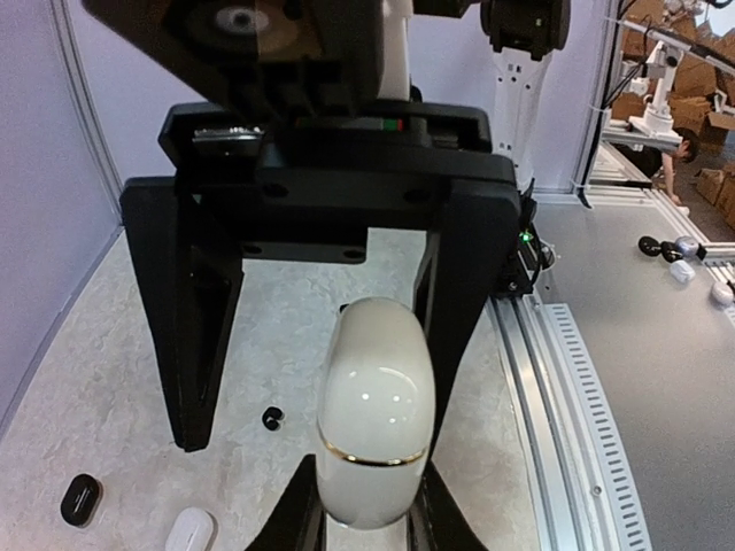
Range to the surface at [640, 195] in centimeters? 76.0 cm
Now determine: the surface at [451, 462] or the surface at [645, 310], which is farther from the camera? The surface at [645, 310]
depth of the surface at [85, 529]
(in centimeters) 29.6 cm
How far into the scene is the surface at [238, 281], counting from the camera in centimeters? 14.7 cm
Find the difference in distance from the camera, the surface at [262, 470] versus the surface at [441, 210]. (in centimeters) 27.9 cm
